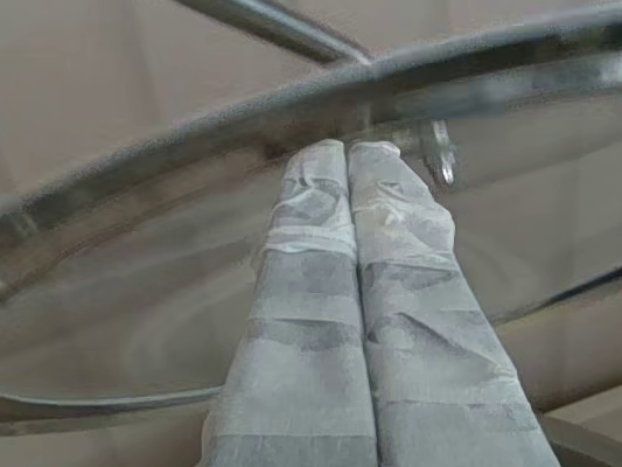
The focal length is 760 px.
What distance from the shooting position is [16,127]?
326 mm

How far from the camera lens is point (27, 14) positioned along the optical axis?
30.3 centimetres

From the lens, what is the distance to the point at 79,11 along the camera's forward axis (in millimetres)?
308

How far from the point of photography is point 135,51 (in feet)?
1.062

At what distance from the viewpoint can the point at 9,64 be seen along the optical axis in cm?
31.2

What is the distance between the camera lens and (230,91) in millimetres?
344

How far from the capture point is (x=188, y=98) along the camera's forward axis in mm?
342
